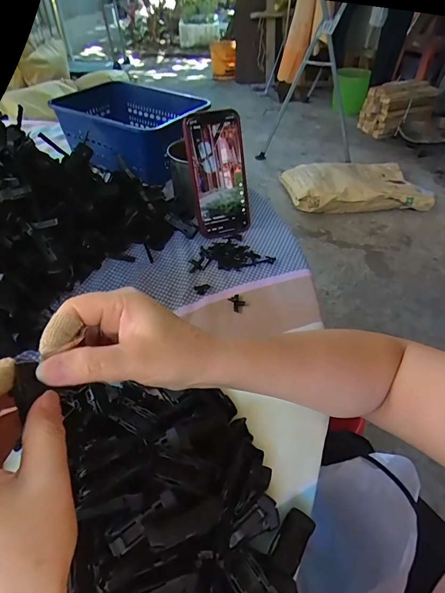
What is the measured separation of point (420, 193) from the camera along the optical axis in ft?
7.215

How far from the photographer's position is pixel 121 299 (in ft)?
0.777

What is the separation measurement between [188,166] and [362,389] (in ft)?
1.182

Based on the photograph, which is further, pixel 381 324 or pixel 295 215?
pixel 295 215

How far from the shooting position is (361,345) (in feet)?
1.056

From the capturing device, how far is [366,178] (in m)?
2.234

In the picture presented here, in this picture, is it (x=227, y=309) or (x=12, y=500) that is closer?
(x=12, y=500)

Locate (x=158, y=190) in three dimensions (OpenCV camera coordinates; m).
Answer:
(-0.106, -0.175, 0.609)

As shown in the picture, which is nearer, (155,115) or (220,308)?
(220,308)

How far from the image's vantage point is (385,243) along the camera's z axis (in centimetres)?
191.8

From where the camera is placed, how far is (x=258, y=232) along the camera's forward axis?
1.776 feet

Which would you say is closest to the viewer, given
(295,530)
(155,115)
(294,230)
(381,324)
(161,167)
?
(295,530)

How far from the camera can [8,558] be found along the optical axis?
14.6 centimetres

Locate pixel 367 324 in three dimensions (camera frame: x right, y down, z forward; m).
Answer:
(0.592, 0.116, 1.499)

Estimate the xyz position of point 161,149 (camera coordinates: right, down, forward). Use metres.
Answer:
(-0.100, -0.238, 0.595)

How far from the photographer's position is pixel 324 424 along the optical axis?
0.329 meters

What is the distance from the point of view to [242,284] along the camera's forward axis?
455mm

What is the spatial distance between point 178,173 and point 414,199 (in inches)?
78.11

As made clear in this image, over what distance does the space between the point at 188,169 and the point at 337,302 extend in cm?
120.8

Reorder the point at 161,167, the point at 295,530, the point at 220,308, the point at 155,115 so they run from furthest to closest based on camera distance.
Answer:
the point at 155,115, the point at 161,167, the point at 220,308, the point at 295,530

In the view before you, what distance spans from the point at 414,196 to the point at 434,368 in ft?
6.971

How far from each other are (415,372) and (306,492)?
0.434ft

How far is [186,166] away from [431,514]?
59.3 centimetres
